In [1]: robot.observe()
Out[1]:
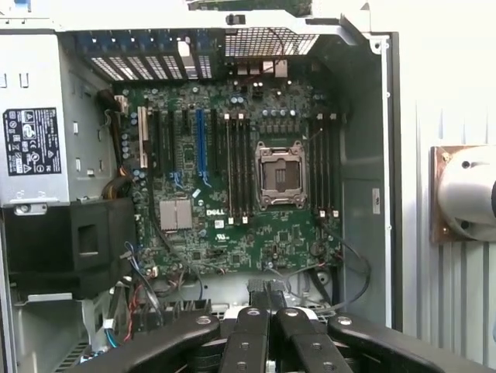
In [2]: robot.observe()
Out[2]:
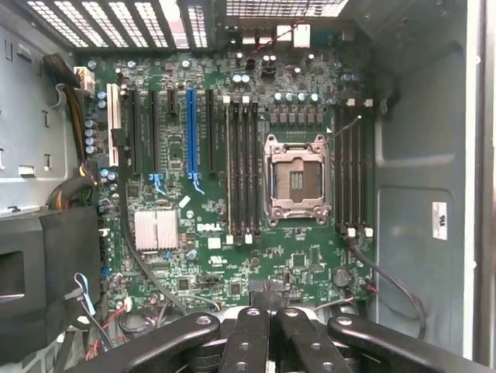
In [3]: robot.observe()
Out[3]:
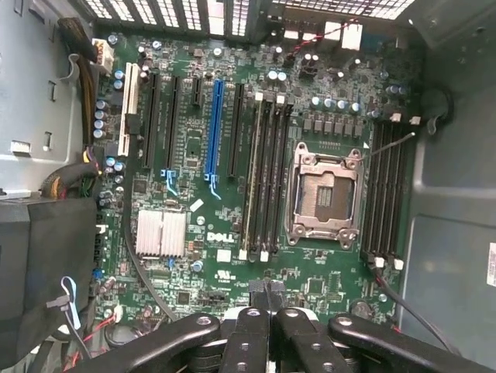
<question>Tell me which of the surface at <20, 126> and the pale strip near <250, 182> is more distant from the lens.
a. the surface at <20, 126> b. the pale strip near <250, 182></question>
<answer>b. the pale strip near <250, 182></answer>
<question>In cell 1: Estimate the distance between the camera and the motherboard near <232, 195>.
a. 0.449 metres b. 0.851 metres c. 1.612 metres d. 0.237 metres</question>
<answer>a. 0.449 metres</answer>
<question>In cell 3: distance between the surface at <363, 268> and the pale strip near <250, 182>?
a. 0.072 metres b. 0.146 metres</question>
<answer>b. 0.146 metres</answer>
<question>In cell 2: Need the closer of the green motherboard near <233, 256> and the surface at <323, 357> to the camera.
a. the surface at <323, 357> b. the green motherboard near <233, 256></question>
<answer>a. the surface at <323, 357></answer>
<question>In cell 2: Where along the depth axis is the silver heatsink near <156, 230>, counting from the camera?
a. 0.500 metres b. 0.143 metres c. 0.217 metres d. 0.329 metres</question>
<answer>d. 0.329 metres</answer>
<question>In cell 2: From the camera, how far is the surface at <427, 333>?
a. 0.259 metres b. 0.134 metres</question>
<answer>a. 0.259 metres</answer>
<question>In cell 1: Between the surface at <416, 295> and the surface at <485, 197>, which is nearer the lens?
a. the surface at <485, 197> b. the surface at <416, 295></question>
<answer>a. the surface at <485, 197></answer>
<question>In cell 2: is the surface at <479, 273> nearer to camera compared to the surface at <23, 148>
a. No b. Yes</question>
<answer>b. Yes</answer>
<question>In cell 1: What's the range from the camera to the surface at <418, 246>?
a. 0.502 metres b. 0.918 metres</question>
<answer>a. 0.502 metres</answer>
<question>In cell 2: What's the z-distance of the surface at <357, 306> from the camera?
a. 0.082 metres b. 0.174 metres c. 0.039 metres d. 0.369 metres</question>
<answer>d. 0.369 metres</answer>
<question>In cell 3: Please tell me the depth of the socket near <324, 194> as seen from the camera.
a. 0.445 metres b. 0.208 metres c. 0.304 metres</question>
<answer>c. 0.304 metres</answer>
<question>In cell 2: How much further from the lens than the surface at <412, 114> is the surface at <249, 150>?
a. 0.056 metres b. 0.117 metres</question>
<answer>a. 0.056 metres</answer>
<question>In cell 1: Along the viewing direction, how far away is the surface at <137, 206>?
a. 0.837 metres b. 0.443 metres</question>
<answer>b. 0.443 metres</answer>
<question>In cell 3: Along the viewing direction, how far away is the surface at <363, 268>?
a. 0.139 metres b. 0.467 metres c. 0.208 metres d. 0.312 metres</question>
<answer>d. 0.312 metres</answer>
